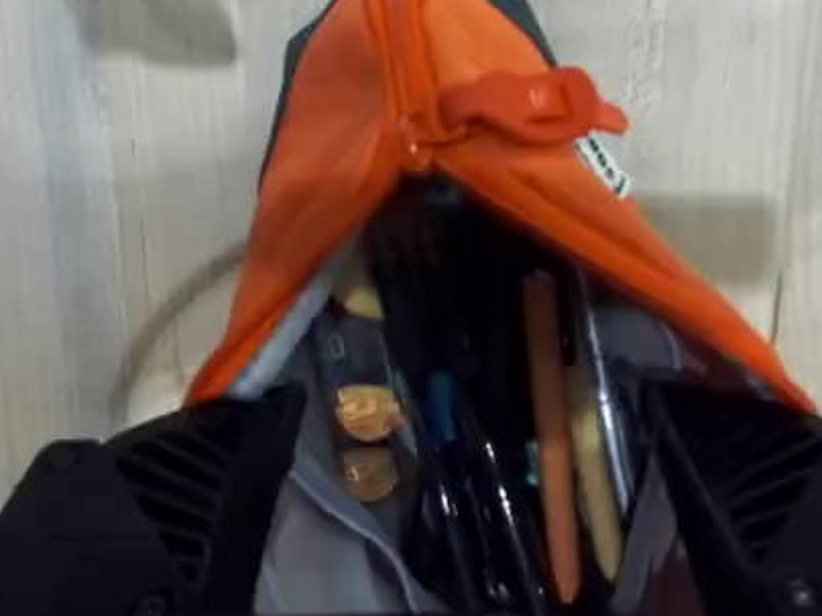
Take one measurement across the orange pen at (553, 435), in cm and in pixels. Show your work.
Actual span ≈ 10.7 cm
Opposite edges: (538, 272), (569, 602)
Apparent span = sqrt((569 - 538)^2 + (602 - 272)^2) = 331 px
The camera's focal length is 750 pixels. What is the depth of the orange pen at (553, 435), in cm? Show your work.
Distance from the camera = focal length * actual span / apparent span = 750 * 10.7 / 331 = 24.2 cm
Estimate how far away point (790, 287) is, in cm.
25.9
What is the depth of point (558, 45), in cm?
24.3
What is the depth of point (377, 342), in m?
0.235
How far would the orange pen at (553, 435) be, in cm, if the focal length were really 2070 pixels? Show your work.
Distance from the camera = focal length * actual span / apparent span = 2070 * 10.7 / 331 = 66.9 cm
